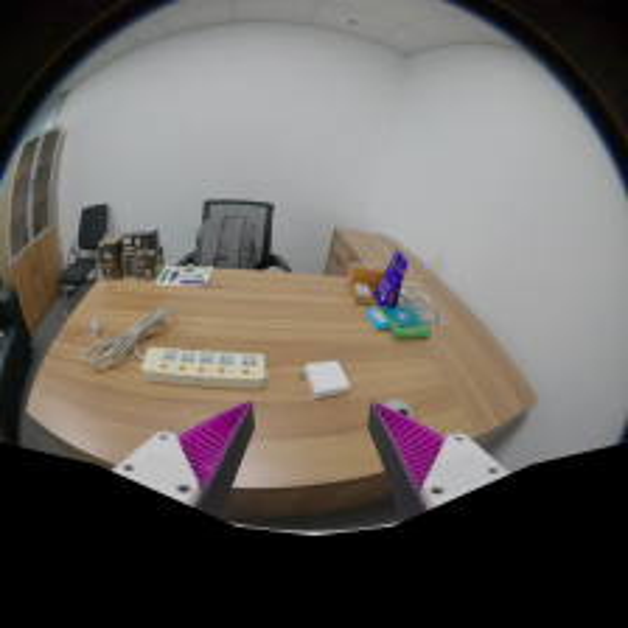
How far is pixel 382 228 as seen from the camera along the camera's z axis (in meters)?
1.858

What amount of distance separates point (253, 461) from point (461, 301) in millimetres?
1129

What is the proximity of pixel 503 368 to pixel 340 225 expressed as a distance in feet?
5.461

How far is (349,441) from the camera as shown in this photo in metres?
0.410

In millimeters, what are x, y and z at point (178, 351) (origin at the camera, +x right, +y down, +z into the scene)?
(-286, 81, 453)

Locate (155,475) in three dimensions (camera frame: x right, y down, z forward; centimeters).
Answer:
(-5.8, 5.9, 5.8)

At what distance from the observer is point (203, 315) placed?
0.620 meters

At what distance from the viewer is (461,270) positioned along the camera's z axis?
3.664 ft

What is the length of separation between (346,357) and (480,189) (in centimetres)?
111.1

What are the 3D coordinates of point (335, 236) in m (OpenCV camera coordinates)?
(0.136, -0.504, 1.569)

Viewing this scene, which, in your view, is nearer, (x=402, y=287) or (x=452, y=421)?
(x=452, y=421)

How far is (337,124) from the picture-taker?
1.447 m

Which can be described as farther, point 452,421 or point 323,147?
point 323,147

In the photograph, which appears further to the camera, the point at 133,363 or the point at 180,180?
the point at 180,180

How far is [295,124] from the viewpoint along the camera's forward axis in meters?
1.392

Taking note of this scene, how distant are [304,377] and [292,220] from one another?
159.4cm

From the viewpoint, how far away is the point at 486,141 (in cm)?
76.2

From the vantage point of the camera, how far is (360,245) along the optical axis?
1389mm

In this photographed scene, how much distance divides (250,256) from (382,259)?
27.86 inches

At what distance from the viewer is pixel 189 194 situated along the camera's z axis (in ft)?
4.940

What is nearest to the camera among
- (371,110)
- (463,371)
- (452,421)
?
(452,421)

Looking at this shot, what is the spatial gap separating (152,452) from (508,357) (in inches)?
43.02

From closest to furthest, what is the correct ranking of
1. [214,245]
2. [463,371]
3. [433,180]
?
1. [463,371]
2. [214,245]
3. [433,180]
